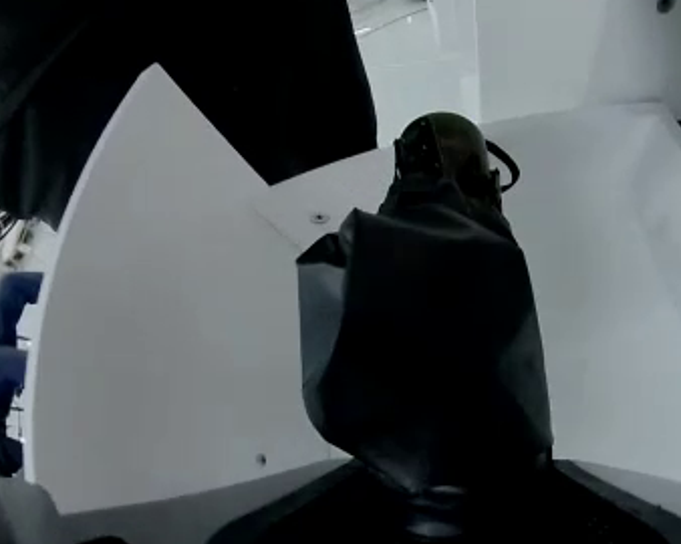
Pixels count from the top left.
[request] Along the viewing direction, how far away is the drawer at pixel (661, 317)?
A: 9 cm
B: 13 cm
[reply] B: 13 cm
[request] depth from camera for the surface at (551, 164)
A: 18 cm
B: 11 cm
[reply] A: 18 cm
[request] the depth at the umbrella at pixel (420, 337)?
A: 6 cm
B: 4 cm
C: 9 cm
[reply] A: 6 cm
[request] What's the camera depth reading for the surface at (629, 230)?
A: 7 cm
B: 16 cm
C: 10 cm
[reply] B: 16 cm
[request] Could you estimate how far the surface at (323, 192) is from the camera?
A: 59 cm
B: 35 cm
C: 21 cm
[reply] C: 21 cm
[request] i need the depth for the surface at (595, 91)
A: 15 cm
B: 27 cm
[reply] A: 15 cm
